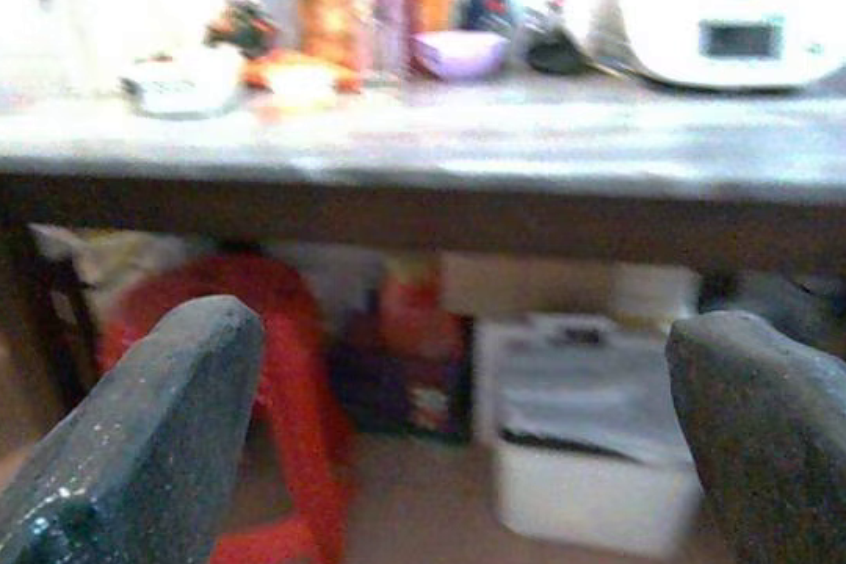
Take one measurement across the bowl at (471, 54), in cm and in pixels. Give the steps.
Physical size ≈ 13.7 cm
Endpoints: (415, 54), (505, 54)
Size in pixels = 505 − 415 = 90 px
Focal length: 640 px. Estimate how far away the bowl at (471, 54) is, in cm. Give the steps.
Depth = focal length × physical size / size in pixels = 640 × 13.7 / 90 = 97.4 cm
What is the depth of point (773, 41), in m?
0.796
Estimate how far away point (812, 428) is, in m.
0.069
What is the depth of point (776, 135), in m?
0.625
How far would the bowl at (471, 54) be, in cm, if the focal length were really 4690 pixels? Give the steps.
Depth = focal length × physical size / size in pixels = 4690 × 13.7 / 90 = 713.9 cm
